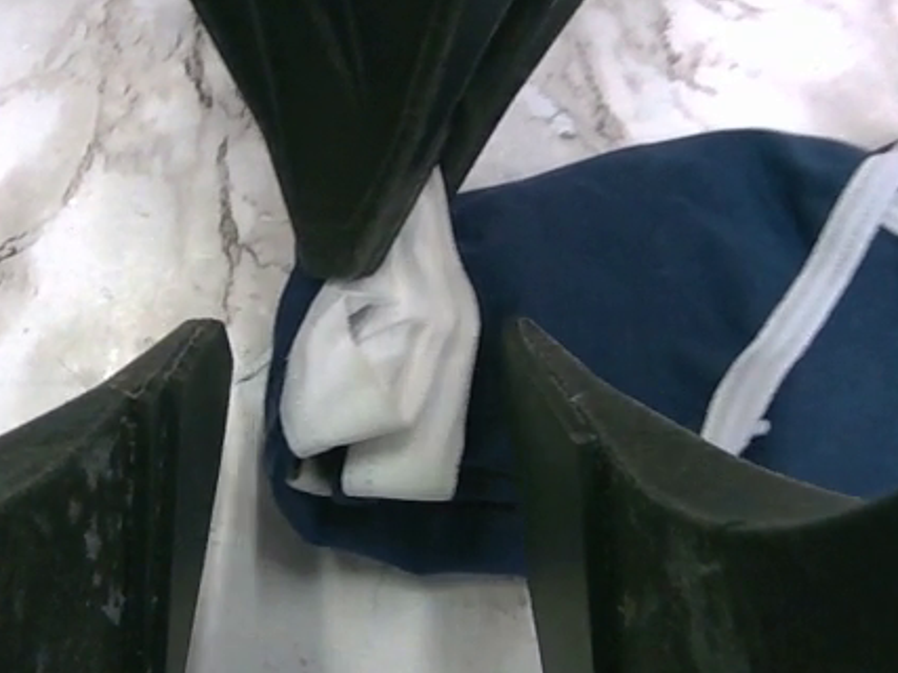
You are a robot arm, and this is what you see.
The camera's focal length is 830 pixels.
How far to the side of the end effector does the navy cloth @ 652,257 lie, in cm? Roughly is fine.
right by 6 cm
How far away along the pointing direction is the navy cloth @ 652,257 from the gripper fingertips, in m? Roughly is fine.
roughly 0.03 m
